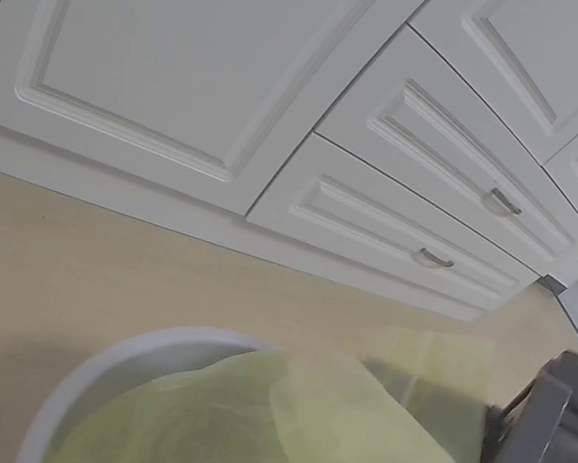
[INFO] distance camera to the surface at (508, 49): 44.4 centimetres.
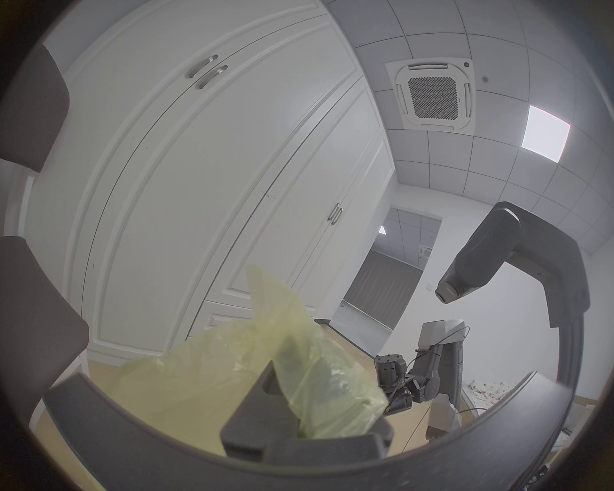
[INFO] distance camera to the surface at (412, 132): 161.8 centimetres.
